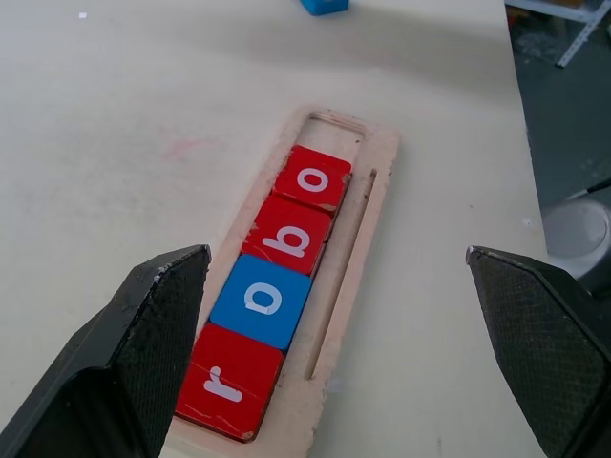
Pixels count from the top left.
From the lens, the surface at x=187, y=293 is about 86 mm away.
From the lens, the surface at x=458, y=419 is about 138 mm away.
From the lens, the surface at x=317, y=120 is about 205 mm away.
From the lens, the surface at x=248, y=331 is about 135 mm away.
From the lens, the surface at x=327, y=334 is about 145 mm away.
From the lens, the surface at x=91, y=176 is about 169 mm away.
